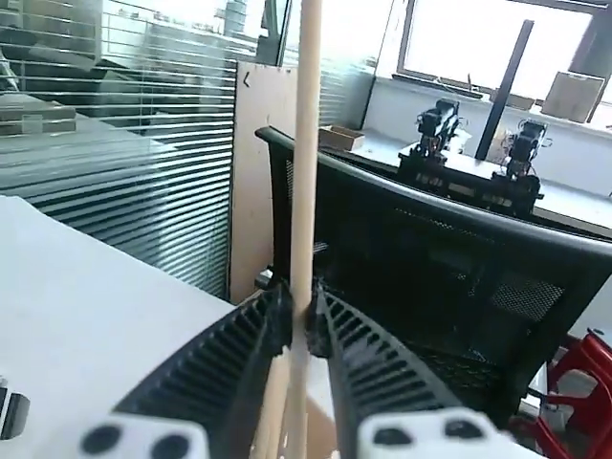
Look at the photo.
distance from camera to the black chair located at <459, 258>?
51.6 centimetres
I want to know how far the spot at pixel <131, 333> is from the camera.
47.0 centimetres
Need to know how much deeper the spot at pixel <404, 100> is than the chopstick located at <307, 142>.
155.1 centimetres
